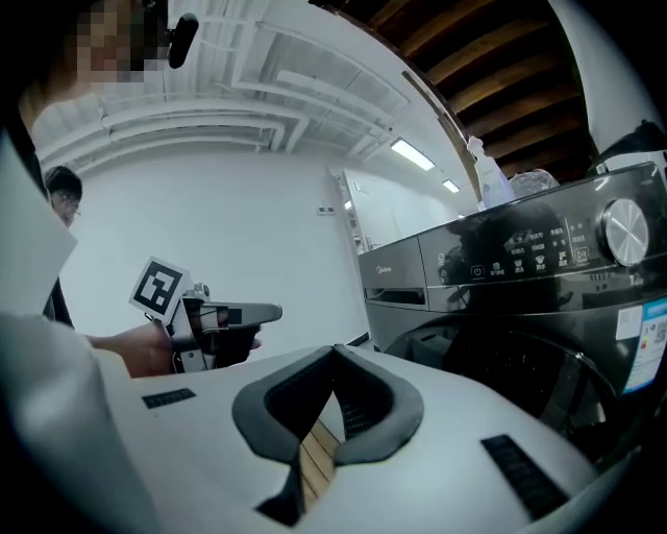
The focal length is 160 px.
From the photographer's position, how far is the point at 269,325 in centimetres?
118.3

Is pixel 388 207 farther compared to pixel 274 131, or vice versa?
pixel 388 207

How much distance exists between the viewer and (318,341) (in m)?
1.371

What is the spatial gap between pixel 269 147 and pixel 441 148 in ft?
8.917

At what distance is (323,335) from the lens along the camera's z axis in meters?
1.410

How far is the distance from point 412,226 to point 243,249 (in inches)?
98.77

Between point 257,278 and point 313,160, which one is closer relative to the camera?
point 257,278

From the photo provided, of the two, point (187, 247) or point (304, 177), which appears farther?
point (304, 177)

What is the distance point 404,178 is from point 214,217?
10.377ft

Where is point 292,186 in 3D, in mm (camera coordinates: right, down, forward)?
(-418, -832, 1463)

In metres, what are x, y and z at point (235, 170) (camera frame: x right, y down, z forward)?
(-0.914, -0.907, 1.182)

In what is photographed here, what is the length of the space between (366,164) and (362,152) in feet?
0.686

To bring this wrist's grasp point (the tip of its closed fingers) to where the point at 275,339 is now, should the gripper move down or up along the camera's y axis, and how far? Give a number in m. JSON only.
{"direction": "down", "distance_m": 0.532}

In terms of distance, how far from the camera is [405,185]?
2.656 meters

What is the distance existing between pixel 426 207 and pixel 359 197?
84.47 inches

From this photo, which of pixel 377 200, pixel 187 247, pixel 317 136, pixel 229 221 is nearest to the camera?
pixel 187 247

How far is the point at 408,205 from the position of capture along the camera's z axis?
99.59 inches

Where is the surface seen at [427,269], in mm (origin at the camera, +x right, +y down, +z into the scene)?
(154, 2, 236)

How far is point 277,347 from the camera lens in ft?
3.882

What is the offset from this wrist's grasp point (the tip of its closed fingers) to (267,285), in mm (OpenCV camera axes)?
(-536, 86, 1122)

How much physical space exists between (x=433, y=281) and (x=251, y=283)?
1242mm

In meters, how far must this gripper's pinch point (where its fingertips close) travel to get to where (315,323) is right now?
1.370

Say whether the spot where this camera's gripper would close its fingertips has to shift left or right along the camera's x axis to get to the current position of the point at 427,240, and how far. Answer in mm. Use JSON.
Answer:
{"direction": "right", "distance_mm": 158}

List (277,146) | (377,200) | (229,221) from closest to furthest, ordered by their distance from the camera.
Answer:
(229,221), (277,146), (377,200)

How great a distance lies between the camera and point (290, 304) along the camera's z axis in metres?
1.304

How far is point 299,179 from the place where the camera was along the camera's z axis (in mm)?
1517

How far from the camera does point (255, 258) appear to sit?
1.209m
